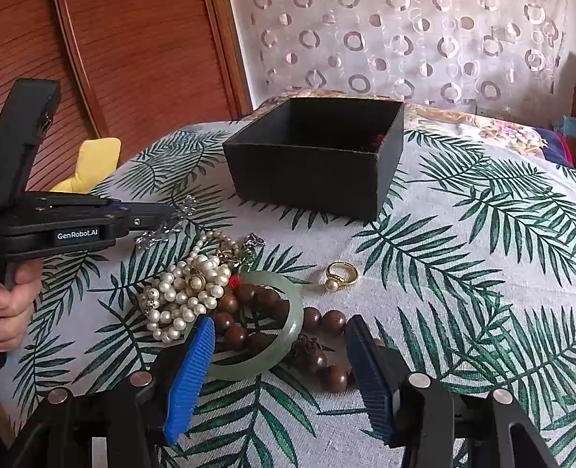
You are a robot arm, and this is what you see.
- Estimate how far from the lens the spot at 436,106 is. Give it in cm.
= 173.3
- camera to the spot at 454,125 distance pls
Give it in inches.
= 40.4
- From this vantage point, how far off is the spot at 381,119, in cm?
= 26.9
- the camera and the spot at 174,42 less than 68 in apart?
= Yes
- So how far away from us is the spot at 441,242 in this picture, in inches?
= 7.5
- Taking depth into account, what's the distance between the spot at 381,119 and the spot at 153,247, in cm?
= 24.6
